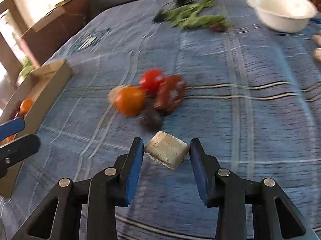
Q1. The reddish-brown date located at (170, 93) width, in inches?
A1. 1.1 in

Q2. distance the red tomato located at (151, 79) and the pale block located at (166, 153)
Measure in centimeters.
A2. 9.3 cm

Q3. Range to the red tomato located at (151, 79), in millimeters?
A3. 176 mm

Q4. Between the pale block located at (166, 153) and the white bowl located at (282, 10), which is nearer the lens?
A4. the pale block

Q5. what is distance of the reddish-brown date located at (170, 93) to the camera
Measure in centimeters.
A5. 16.0 cm

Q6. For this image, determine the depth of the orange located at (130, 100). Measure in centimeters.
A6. 16.2 cm

